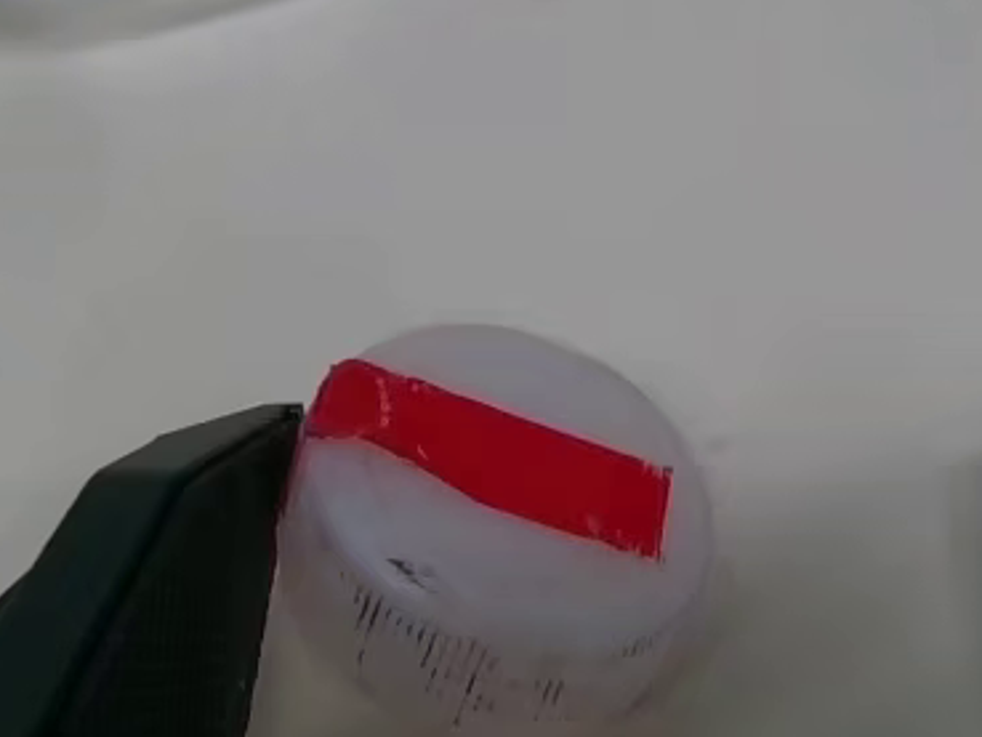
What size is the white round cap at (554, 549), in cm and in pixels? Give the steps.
Physical size ~ 3.7 cm
Edge pixels: (291, 486), (708, 586)
Apparent size = sqrt((708 - 291)**2 + (586 - 486)**2) = 429 px
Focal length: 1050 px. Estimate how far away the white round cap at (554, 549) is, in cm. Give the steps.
Depth = focal length * physical size / apparent size = 1050 * 3.7 / 429 = 9.1 cm
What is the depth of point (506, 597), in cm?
8.2
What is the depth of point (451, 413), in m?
0.09
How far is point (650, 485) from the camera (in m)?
0.09
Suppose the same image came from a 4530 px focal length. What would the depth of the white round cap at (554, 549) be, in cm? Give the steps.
Depth = focal length * physical size / apparent size = 4530 * 3.7 / 429 = 39.1 cm
